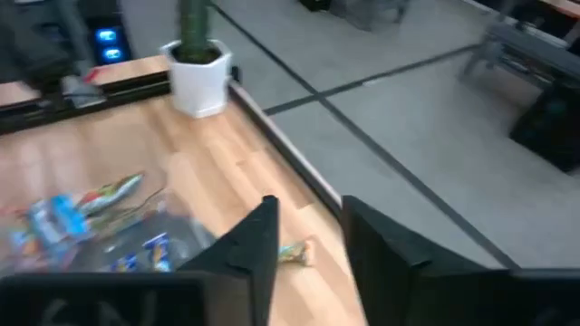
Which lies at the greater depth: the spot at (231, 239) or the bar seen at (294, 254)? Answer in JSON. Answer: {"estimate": "bar seen at (294, 254)"}
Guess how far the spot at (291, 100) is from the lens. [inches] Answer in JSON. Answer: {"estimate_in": 86.6}
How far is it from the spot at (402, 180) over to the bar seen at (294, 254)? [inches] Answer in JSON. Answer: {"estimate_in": 58.8}
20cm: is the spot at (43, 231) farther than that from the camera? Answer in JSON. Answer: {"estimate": true}
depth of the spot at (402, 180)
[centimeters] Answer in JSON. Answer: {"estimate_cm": 181.3}
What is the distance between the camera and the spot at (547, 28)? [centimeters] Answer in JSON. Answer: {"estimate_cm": 240.4}
